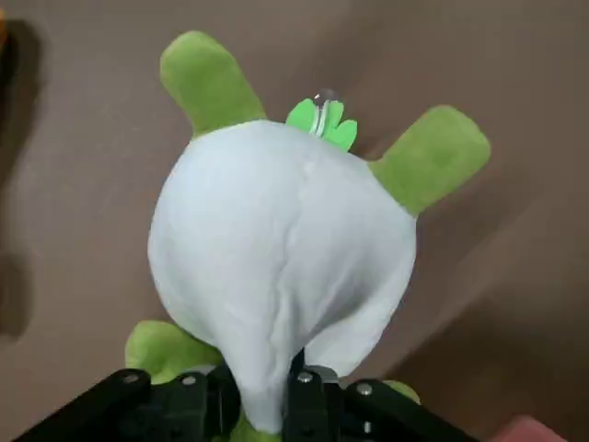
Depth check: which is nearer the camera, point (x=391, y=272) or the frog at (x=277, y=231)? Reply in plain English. Depth-wise, of point (x=391, y=272) and the frog at (x=277, y=231), the nearer is the frog at (x=277, y=231).
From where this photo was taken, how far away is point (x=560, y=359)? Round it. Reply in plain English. Point (x=560, y=359) has a depth from the camera of 25 cm.
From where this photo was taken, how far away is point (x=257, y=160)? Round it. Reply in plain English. The camera sees point (x=257, y=160) at a depth of 13 cm.
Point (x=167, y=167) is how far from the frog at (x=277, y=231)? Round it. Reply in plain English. Taking depth into account, the frog at (x=277, y=231) and point (x=167, y=167) are 16 cm apart.
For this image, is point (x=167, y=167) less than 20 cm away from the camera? No
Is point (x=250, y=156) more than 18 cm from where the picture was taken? No
